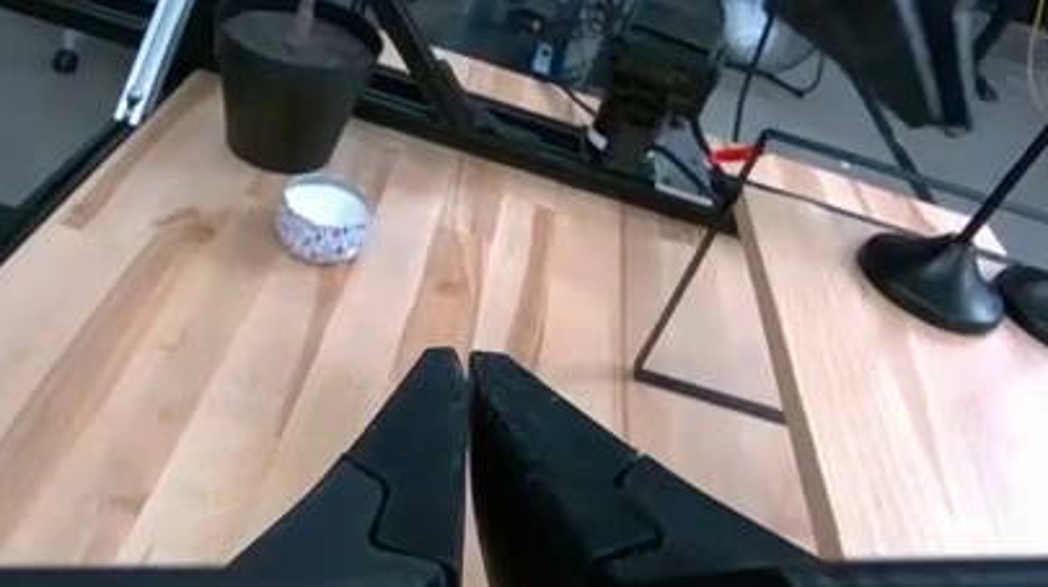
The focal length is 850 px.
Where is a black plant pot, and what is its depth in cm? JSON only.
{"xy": [291, 81], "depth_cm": 56.0}
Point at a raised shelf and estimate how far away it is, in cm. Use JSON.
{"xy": [976, 466], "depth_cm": 31.7}
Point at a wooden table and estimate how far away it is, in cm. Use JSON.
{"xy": [99, 412], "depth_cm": 41.9}
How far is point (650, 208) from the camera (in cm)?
70.1
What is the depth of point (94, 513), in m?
0.377
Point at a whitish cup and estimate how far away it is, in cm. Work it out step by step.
Location: (322, 221)
Endpoints: (278, 205), (366, 234)
Size in the image = √((366 - 278)² + (234 - 205)²) = 93 px
True size ≈ 5.9 cm
Distance from the camera = focal length × true size / size in the image = 850 × 5.9 / 93 = 53.9 cm
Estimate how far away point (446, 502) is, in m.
0.067
